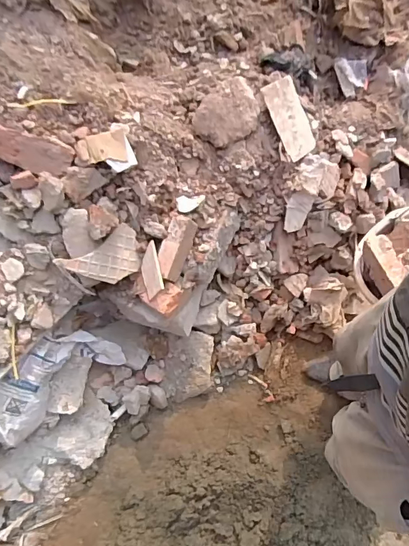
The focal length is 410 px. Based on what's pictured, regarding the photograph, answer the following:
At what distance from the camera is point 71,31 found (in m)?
1.053

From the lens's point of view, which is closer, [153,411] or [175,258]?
[175,258]

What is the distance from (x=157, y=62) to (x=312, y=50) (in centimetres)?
47.4

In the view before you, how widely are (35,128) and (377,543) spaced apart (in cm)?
139.8

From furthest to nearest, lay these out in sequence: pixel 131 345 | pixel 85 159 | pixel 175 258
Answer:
pixel 131 345 → pixel 175 258 → pixel 85 159

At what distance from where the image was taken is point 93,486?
1.208 m

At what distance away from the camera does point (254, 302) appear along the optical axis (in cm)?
123.8

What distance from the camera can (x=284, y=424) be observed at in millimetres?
1203

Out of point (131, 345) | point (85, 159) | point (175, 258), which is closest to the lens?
point (85, 159)

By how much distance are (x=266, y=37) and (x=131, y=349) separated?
0.981m

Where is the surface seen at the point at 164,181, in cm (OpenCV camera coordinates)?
(-8.9, -20.9, 104.1)

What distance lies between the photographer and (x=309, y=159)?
3.746 ft

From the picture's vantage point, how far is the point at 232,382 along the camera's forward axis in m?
1.242

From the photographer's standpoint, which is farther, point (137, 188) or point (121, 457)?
point (121, 457)

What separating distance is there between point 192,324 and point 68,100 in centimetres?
61.6

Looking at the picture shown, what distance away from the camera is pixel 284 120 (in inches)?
44.04

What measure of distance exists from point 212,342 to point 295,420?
351mm

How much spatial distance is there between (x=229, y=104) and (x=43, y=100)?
417 millimetres

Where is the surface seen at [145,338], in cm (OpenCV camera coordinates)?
(-17.0, 20.5, 123.5)

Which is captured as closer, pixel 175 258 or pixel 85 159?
pixel 85 159

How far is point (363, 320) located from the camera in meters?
0.675

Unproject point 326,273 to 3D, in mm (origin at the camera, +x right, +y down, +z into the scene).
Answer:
(380, 7, 1246)

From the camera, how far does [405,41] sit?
1.295m
